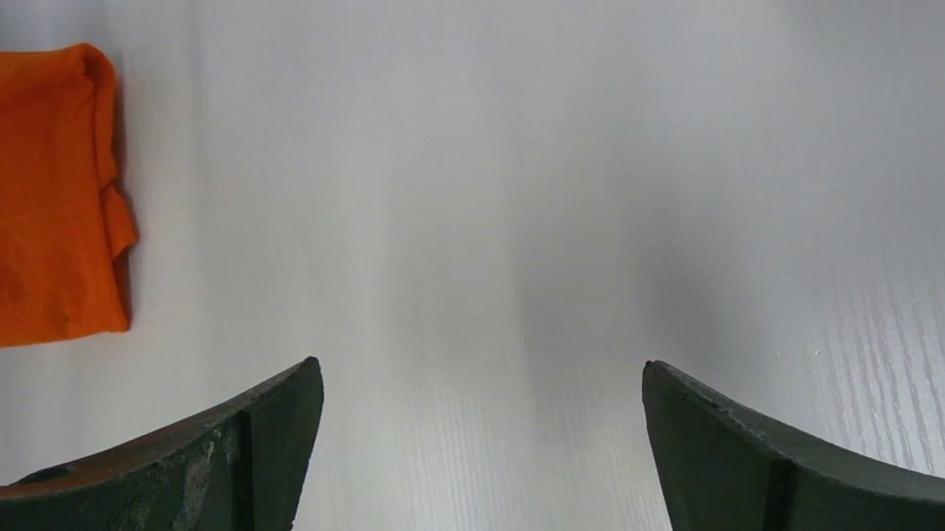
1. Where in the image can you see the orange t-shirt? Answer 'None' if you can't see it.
(41, 196)
